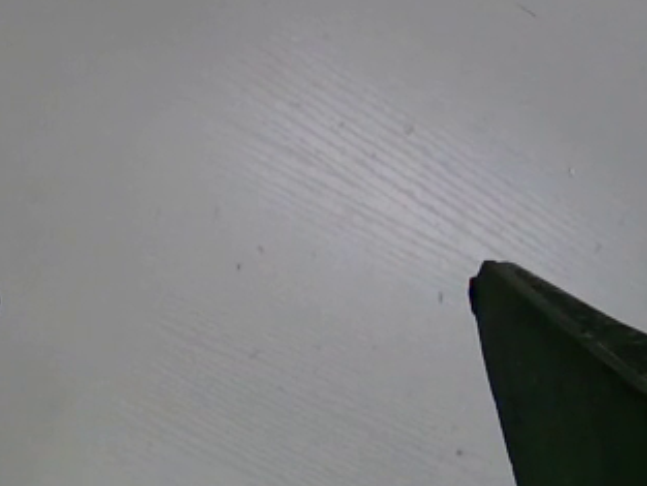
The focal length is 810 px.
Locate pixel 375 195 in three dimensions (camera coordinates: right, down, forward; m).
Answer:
(0.023, -0.022, 0.373)

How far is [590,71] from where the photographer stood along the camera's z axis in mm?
411

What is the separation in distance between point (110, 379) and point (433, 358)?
0.147 meters

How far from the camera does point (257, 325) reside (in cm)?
35.5

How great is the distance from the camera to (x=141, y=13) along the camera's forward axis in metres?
0.338

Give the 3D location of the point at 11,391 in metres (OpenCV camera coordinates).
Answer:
(-0.126, 0.060, 0.321)

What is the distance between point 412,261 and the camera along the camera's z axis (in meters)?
0.379

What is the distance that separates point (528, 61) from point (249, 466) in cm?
23.2

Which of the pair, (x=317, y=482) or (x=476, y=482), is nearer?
(x=317, y=482)

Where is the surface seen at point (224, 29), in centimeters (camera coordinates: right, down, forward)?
(-4.4, -9.4, 35.0)

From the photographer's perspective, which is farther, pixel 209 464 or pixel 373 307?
pixel 373 307

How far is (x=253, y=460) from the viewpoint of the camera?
35.4 centimetres

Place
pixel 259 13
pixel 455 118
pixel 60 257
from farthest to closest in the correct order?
pixel 455 118, pixel 259 13, pixel 60 257

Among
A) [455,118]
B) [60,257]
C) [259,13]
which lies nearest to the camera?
[60,257]

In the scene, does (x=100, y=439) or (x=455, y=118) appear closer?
(x=100, y=439)

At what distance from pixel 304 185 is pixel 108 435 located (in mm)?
135

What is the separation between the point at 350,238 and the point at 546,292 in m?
0.241

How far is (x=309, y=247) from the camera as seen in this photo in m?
0.362

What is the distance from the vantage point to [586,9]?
0.411 meters

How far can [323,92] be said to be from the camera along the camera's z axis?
36.5 centimetres

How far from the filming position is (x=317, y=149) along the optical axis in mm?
364

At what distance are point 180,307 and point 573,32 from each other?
238 millimetres

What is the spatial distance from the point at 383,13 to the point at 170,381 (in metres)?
0.192
